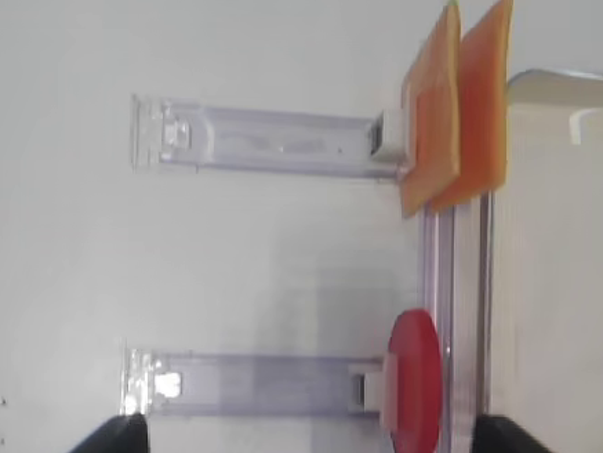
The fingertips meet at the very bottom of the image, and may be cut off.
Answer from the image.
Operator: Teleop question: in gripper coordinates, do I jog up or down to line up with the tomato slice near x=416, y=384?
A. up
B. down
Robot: B
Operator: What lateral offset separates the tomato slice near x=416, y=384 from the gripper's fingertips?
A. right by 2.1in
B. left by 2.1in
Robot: A
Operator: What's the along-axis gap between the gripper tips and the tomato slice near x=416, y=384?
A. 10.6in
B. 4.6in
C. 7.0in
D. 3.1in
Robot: C
